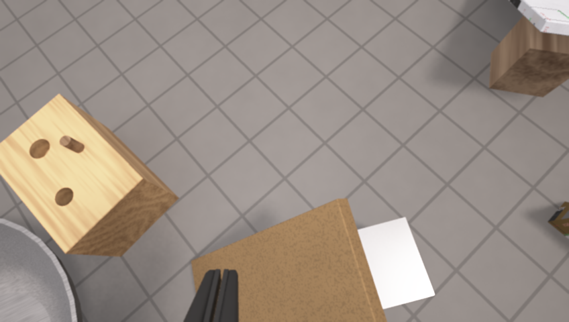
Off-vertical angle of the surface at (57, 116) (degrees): 90
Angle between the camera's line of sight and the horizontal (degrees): 71
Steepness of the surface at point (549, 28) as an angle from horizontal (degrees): 60
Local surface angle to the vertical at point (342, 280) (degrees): 47
